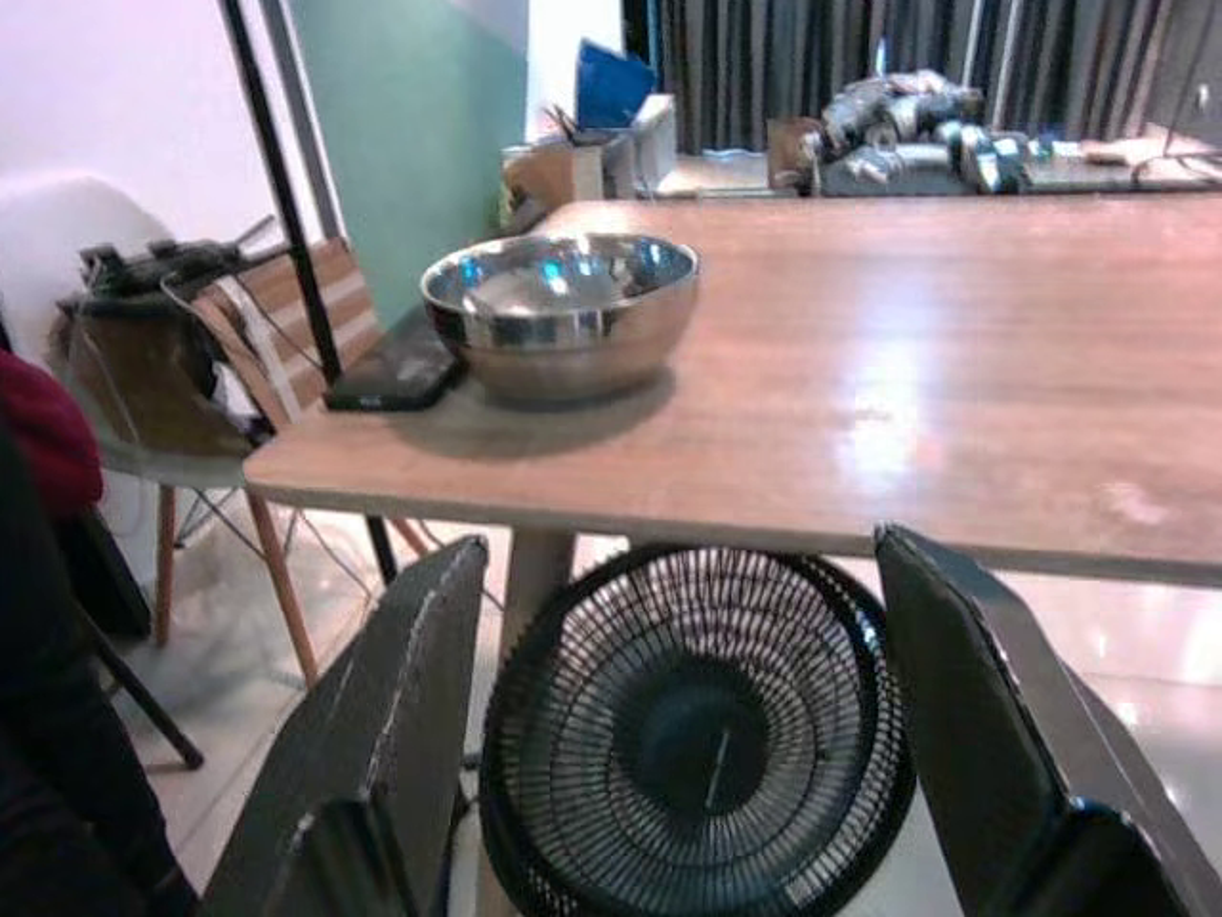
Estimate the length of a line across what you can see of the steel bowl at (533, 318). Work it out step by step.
Physical span ≈ 14.5 cm
Endpoints: (430, 318), (688, 318)
Span in the image = 688 − 430 = 258 px
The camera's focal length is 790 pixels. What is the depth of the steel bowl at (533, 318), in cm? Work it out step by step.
Depth = focal length × physical span ÷ span in the image = 790 × 14.5 ÷ 258 = 44.4 cm
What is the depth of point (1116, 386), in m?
0.450
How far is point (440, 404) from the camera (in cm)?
47.0
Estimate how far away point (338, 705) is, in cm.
7.5
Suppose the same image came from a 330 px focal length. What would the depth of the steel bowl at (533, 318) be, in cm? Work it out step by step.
Depth = focal length × physical span ÷ span in the image = 330 × 14.5 ÷ 258 = 18.5 cm
